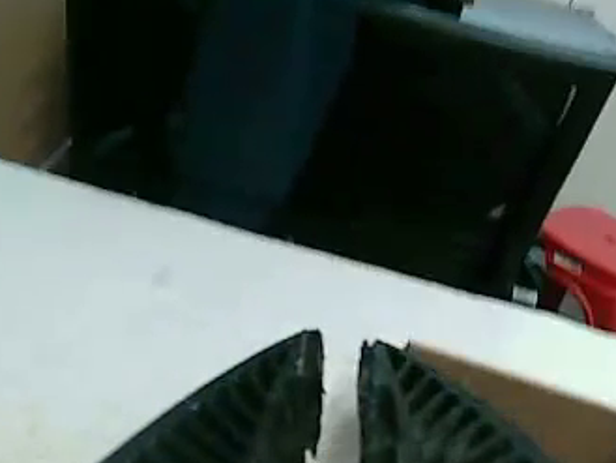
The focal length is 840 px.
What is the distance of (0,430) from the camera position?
0.425 m

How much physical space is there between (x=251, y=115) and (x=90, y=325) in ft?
0.791

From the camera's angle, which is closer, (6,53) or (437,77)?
(437,77)

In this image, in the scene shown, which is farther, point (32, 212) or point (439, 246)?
point (439, 246)

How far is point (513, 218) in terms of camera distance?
0.893 m

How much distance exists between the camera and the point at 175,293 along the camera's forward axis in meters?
0.555

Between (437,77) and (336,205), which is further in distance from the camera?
(336,205)

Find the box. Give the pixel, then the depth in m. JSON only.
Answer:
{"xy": [586, 450], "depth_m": 0.482}

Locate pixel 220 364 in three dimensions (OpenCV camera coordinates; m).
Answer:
(-0.051, 0.078, 0.501)

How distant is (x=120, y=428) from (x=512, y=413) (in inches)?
8.51

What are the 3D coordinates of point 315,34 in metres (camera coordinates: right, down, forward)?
(0.006, -0.154, 0.661)

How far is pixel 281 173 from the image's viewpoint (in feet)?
2.306

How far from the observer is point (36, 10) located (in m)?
1.640

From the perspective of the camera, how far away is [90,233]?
1.958 ft

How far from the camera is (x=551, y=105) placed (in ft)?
2.625

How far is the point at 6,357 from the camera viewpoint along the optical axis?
0.471m

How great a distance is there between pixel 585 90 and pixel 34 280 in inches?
20.60

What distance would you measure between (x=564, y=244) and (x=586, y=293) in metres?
0.105

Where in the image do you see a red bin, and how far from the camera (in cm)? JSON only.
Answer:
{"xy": [615, 272], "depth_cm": 156.8}
